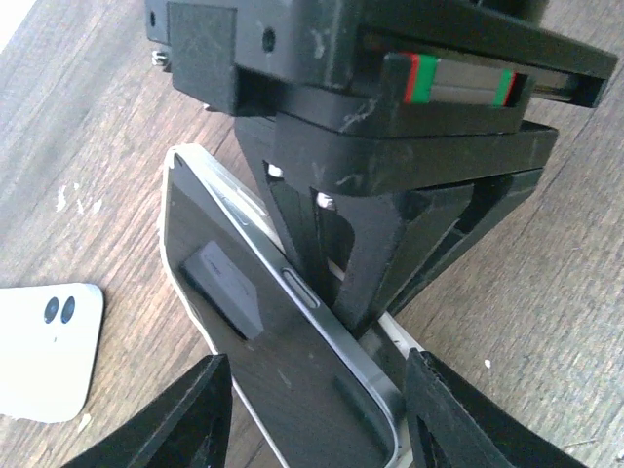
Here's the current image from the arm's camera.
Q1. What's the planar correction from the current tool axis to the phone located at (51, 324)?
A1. Left 0.157 m, down 0.069 m

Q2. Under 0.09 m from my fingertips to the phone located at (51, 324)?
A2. No

